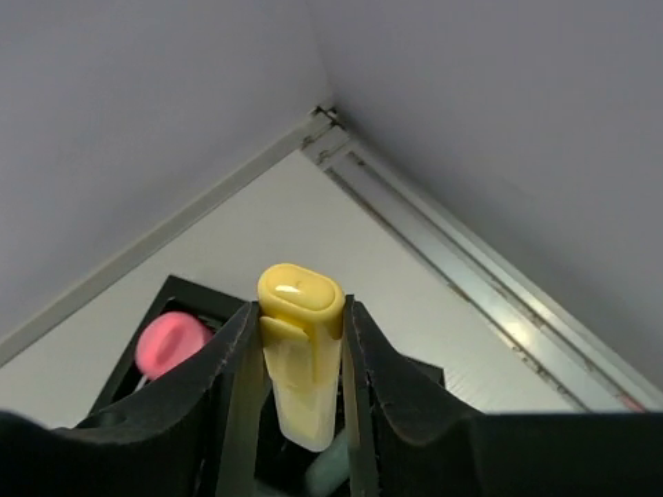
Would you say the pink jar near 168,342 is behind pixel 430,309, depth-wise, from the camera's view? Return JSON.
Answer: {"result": false}
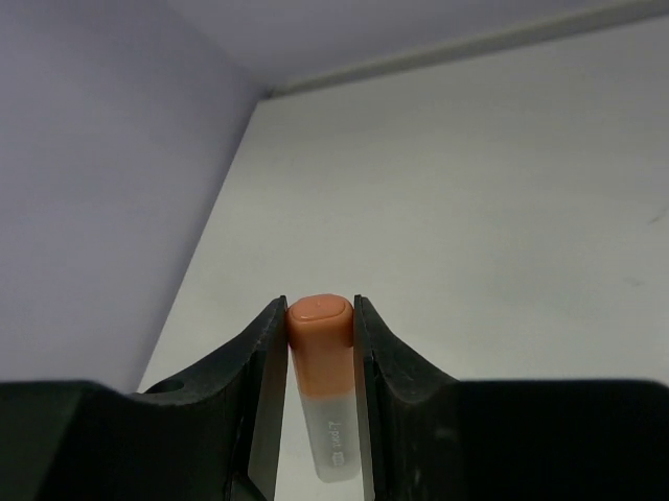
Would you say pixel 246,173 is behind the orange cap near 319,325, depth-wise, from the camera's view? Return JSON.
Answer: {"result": true}
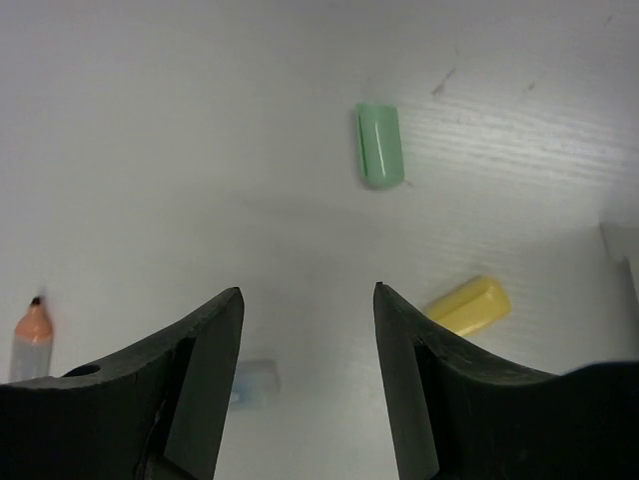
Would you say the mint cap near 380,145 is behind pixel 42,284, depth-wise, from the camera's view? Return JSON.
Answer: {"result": false}
